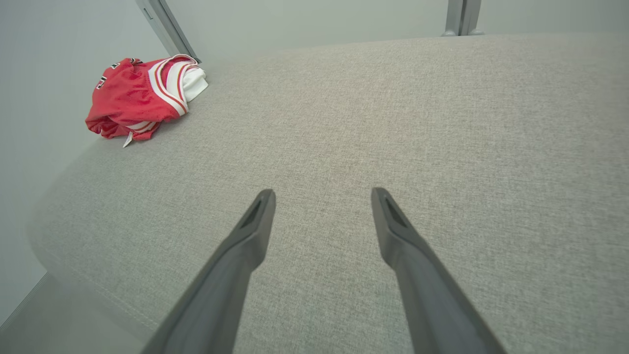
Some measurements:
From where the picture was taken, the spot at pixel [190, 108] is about 39 cm away.
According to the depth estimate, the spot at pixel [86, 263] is 27 cm from the camera.
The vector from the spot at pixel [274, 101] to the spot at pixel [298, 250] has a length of 22 cm.
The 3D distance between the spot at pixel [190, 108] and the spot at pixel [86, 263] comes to 25 cm.
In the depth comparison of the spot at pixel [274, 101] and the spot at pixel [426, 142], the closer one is the spot at pixel [426, 142].
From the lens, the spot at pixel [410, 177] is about 20 cm away.
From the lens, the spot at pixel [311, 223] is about 20 cm away.
